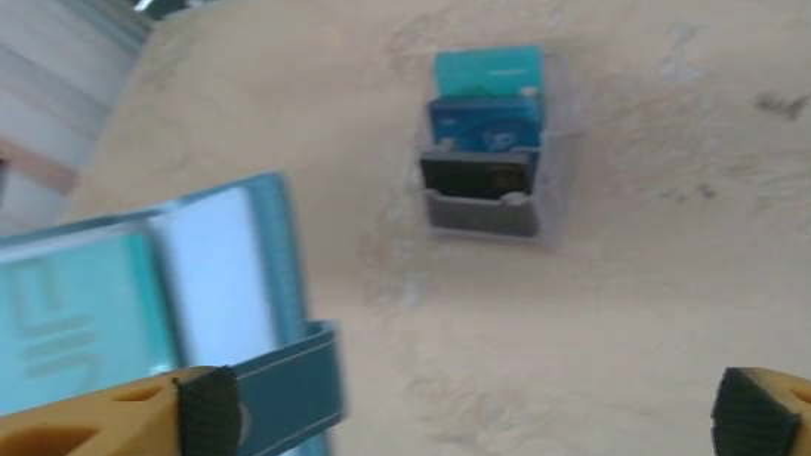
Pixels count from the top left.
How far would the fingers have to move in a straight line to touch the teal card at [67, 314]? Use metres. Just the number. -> 0.158
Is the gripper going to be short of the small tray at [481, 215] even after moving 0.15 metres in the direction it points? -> yes
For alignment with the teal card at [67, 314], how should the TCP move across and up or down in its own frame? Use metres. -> left 0.130; down 0.047
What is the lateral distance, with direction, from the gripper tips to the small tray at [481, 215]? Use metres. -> right 0.004
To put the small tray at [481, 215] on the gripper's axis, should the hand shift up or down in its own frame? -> down
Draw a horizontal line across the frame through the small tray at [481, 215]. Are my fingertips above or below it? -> below
